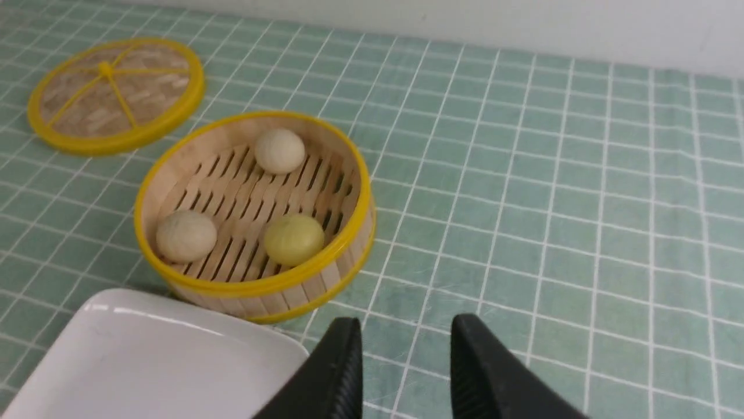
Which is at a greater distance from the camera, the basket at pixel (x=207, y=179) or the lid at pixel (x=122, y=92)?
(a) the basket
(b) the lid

(b) the lid

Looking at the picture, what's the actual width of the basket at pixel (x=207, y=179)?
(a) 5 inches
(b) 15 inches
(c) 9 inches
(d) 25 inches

(c) 9 inches

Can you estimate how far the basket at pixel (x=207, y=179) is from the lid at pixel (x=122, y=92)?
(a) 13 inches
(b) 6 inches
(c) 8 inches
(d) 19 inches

(c) 8 inches

